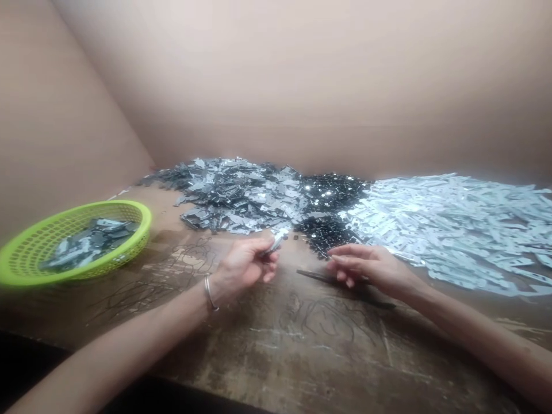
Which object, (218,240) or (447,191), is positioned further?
(447,191)

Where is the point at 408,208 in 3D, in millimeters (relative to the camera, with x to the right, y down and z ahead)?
(295, 4, 432)

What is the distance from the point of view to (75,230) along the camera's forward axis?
36.1 cm

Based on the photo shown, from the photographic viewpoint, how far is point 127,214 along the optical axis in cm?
39.3

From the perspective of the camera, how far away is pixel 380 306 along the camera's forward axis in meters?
0.286

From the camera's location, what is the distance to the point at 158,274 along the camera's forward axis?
31.6 centimetres

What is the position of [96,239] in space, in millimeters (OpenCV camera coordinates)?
(-376, 90, 349)

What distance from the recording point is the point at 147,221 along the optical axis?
1.064 feet

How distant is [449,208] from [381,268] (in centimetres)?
35.2

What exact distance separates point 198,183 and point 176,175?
130 mm

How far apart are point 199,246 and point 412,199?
519 millimetres

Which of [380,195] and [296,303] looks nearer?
[296,303]

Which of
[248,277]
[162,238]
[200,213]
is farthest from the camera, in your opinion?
[200,213]

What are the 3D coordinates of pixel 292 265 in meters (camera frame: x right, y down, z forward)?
(0.029, 0.146, 0.343)

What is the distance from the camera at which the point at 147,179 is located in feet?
1.903

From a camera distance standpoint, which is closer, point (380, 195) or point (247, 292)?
point (247, 292)

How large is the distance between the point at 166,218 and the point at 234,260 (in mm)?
307

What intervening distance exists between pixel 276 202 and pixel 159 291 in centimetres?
31.9

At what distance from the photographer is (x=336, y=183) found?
518mm

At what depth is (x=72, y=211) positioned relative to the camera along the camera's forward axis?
0.347 metres

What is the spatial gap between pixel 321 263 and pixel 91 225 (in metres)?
0.509

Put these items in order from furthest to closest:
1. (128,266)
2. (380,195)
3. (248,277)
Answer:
(380,195)
(128,266)
(248,277)

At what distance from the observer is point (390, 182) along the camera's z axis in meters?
0.573
